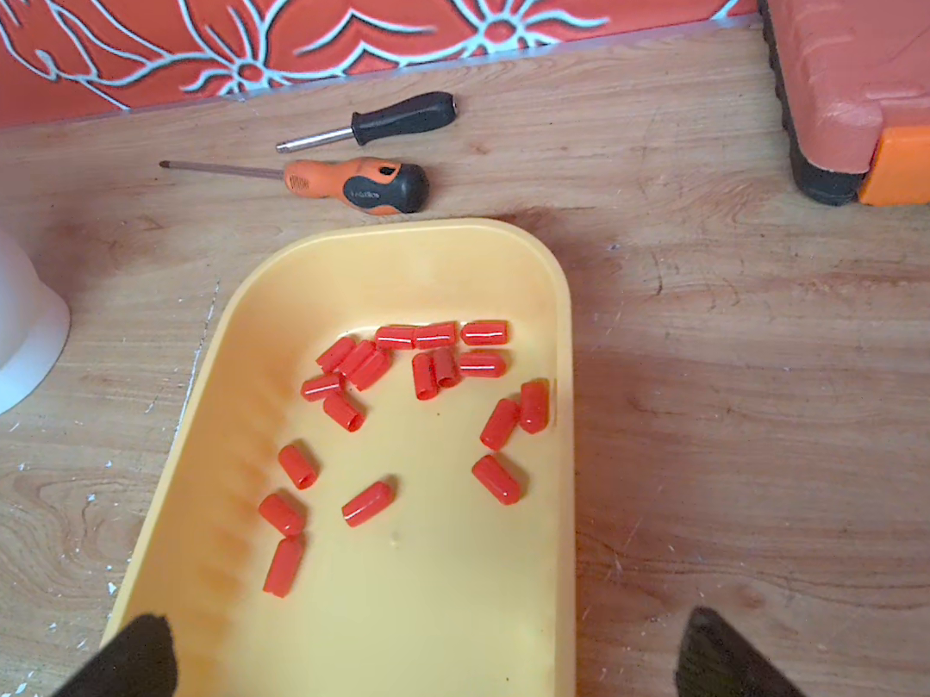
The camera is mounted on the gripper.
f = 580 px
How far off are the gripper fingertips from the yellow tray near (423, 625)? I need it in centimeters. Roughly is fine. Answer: 16
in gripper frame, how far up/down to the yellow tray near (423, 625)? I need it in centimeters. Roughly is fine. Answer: down 13
